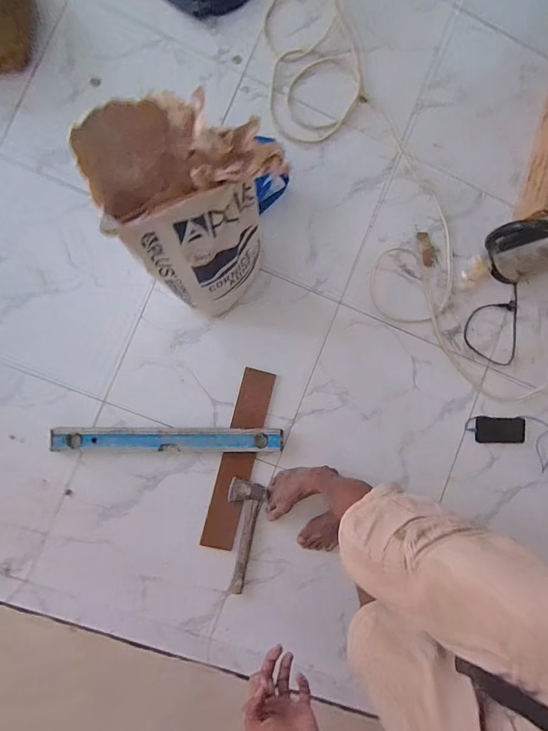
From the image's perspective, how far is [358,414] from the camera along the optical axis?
1.068m

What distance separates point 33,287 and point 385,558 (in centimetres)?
101.2

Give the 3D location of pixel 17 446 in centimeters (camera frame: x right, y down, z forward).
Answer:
(-65.2, 20.5, 96.1)

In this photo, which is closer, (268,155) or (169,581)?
(268,155)

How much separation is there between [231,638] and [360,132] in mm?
1447

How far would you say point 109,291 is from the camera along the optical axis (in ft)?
3.231

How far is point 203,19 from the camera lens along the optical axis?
101.6 centimetres

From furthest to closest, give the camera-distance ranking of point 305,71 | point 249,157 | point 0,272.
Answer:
point 305,71, point 0,272, point 249,157

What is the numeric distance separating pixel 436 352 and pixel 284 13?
1.042 m

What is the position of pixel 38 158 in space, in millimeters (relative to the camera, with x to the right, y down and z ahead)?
(-585, -512, 937)

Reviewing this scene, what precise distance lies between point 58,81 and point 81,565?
1244mm

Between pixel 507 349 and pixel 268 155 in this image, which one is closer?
pixel 268 155

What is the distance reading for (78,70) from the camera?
3.229 feet

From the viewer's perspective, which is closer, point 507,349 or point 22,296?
point 22,296

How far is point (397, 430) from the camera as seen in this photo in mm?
1090

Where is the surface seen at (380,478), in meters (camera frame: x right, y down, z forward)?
(0.299, 0.318, 1.060)

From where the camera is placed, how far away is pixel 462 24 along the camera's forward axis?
1.134 m

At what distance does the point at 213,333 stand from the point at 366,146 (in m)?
0.699

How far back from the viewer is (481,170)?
44.75 inches

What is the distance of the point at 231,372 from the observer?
1035mm

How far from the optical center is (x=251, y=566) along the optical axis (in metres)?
1.042

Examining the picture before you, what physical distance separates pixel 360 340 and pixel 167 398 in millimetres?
555

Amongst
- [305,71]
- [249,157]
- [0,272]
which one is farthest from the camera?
[305,71]
